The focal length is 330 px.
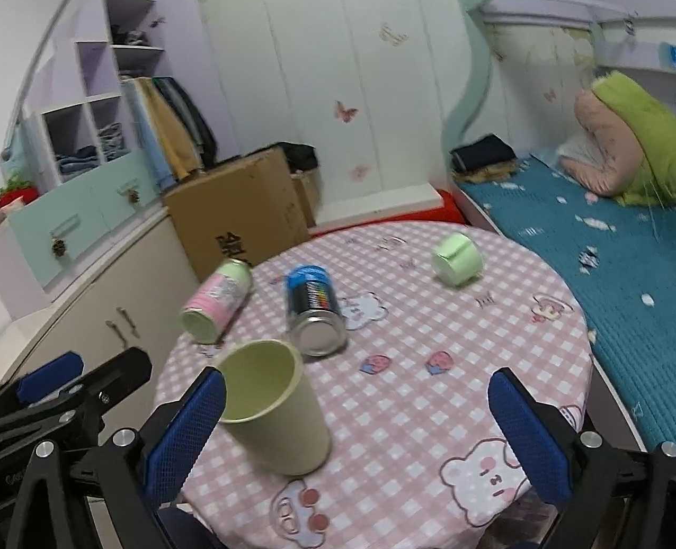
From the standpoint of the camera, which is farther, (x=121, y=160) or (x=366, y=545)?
(x=121, y=160)

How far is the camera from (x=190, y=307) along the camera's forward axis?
1.382ft

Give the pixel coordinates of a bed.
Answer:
(673, 295)

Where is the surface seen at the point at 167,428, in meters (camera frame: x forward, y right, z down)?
(0.075, -0.048, 0.043)

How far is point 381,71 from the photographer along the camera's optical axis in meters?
1.49

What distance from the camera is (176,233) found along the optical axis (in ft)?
4.04

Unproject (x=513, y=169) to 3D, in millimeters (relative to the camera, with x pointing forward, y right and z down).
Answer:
(1442, 892, -543)

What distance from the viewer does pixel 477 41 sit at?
1316 millimetres

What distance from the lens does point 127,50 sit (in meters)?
1.04

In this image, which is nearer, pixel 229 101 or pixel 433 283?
pixel 433 283

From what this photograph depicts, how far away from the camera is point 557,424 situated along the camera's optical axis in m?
0.07

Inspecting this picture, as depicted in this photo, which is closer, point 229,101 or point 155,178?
point 155,178

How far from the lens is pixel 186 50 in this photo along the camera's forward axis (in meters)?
1.34

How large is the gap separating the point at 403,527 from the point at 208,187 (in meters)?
1.18

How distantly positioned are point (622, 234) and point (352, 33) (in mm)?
1568

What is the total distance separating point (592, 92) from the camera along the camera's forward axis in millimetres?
1026

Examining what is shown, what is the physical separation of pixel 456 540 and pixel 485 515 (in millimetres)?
28

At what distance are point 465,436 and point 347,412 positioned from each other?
114 millimetres
